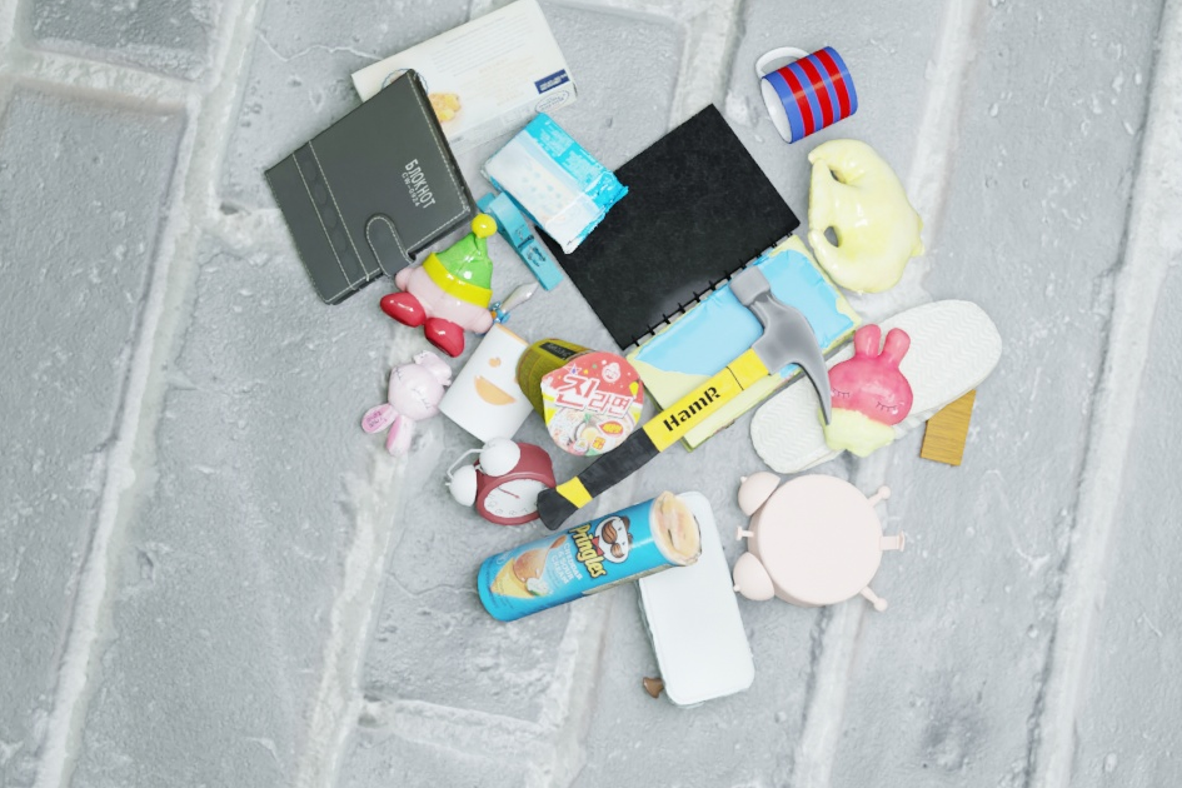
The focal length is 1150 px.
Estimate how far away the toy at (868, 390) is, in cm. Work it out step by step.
Endpoints: (873, 324), (863, 457)
True size ≈ 13.3 cm
Size in pixels = √((873 - 863)² + (457 - 324)²) = 133 px
Depth = focal length × true size / size in pixels = 1150 × 13.3 / 133 = 115.0 cm
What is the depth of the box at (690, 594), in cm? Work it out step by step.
Endpoints: (679, 495), (734, 695)
True size ≈ 20.7 cm
Size in pixels = √((734 - 679)² + (695 - 495)²) = 207 px
Depth = focal length × true size / size in pixels = 1150 × 20.7 / 207 = 115.0 cm
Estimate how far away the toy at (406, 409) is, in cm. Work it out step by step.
Endpoints: (442, 358), (386, 449)
True size ≈ 11.0 cm
Size in pixels = √((442 - 386)² + (449 - 358)²) = 107 px
Depth = focal length × true size / size in pixels = 1150 × 11.0 / 107 = 118.2 cm
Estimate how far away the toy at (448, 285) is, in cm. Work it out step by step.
Endpoints: (383, 312), (494, 219)
True size ≈ 14.7 cm
Size in pixels = √((494 - 383)² + (312 - 219)²) = 145 px
Depth = focal length × true size / size in pixels = 1150 × 14.7 / 145 = 116.6 cm
